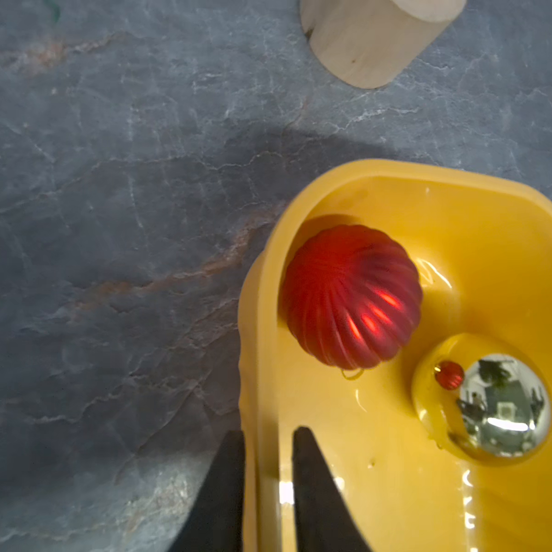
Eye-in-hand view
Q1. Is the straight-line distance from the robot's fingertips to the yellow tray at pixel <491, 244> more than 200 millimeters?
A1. nope

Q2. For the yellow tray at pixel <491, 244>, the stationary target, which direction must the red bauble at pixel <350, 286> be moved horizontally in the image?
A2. right

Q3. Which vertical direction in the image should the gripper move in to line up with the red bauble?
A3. up

